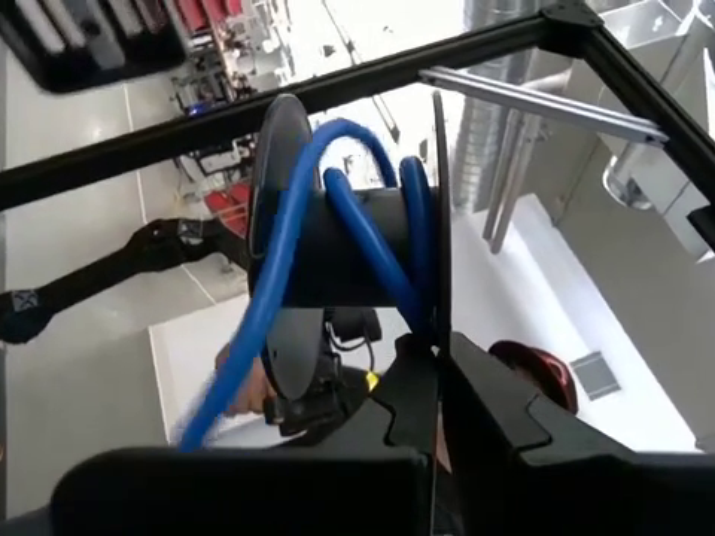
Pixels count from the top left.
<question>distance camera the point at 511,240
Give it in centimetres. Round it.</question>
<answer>383</answer>
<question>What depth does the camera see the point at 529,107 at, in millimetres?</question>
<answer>584</answer>
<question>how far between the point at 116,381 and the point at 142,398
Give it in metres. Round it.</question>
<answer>0.28</answer>
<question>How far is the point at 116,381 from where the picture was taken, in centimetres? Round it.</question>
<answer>309</answer>
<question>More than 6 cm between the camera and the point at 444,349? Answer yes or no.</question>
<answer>yes</answer>
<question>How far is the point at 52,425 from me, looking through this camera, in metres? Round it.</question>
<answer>2.37</answer>
